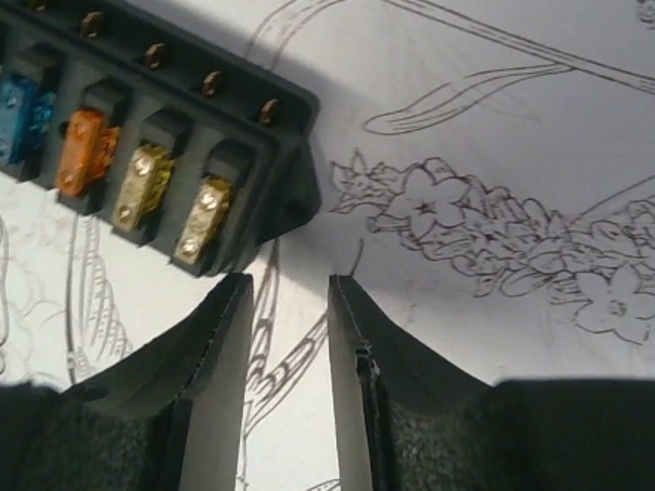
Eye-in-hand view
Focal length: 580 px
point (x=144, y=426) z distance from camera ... 49 mm
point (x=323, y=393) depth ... 176 mm
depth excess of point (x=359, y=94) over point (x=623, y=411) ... 104 mm
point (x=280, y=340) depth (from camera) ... 172 mm
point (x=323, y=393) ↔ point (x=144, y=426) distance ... 132 mm
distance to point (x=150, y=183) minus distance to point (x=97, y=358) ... -70 mm
